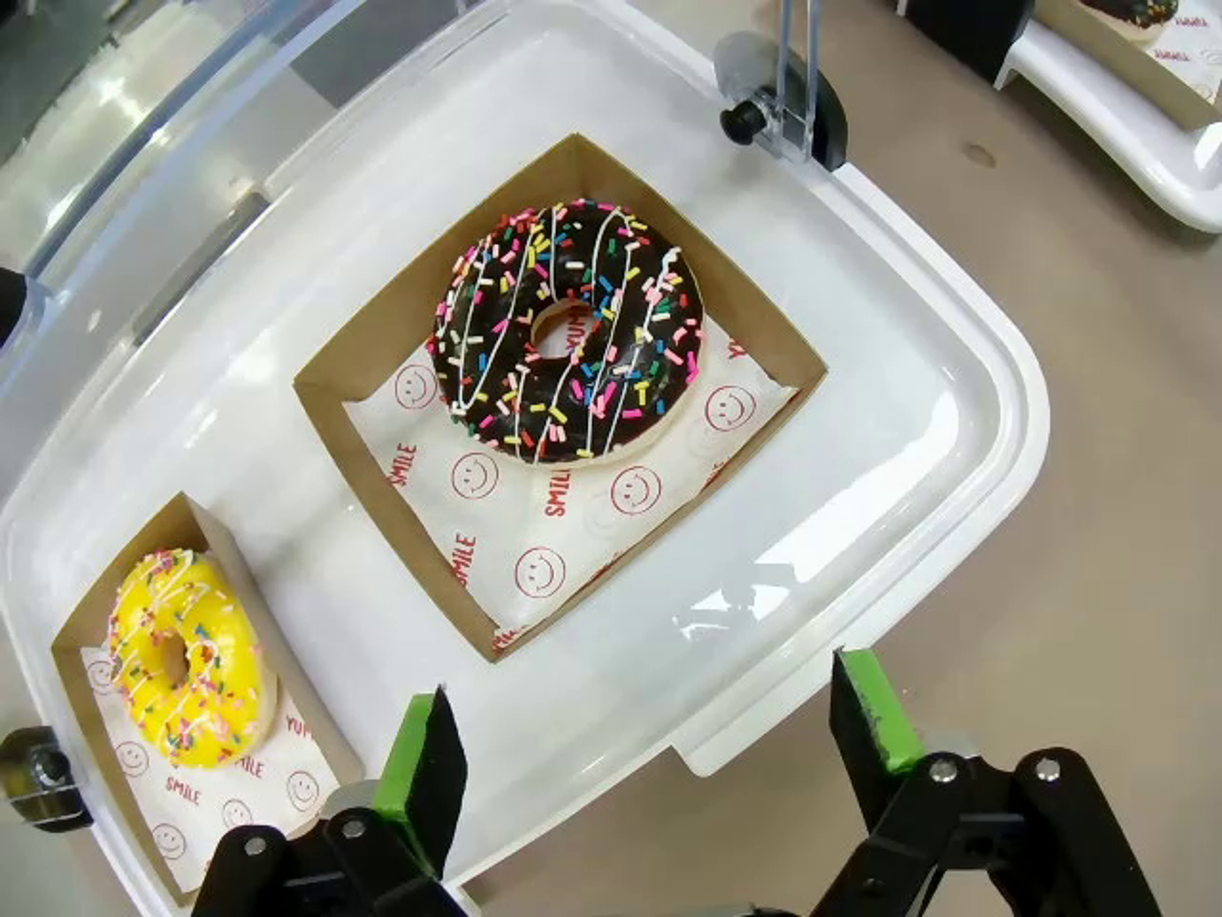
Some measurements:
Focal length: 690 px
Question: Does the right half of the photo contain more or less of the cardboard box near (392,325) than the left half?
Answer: Less.

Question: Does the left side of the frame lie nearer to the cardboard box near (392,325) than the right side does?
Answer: Yes.

